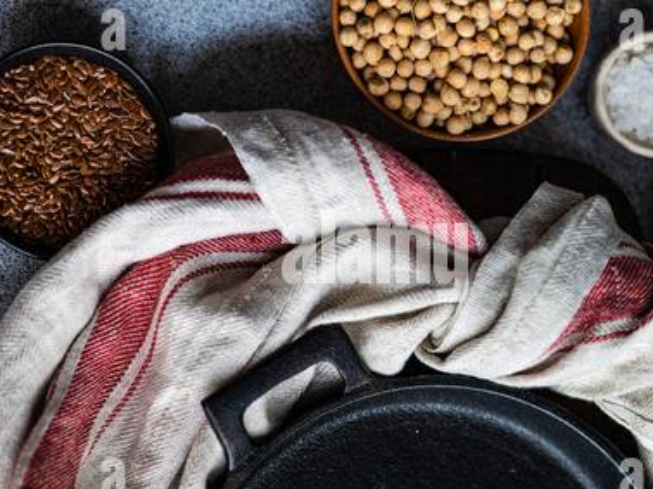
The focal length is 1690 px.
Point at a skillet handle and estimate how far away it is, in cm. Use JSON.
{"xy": [275, 375], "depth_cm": 75.7}
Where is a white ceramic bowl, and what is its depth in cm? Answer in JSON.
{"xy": [634, 142], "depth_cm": 87.4}
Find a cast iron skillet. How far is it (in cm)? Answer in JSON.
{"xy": [412, 448], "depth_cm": 81.4}
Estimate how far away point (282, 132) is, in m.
0.796
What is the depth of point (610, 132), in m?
0.873
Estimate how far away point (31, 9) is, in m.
0.864
